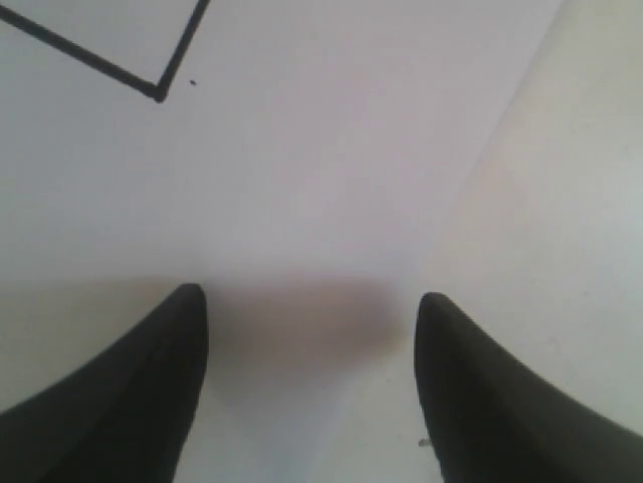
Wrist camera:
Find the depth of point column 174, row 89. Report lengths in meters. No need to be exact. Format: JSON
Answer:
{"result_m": 0.13}
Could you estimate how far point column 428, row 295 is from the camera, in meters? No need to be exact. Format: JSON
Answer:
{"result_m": 0.12}
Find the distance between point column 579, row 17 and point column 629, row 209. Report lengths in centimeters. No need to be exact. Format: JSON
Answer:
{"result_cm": 6}
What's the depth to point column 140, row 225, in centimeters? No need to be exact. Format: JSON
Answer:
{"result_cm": 13}
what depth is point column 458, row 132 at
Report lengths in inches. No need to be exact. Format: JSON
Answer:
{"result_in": 5}
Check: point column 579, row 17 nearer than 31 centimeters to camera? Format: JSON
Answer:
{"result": true}
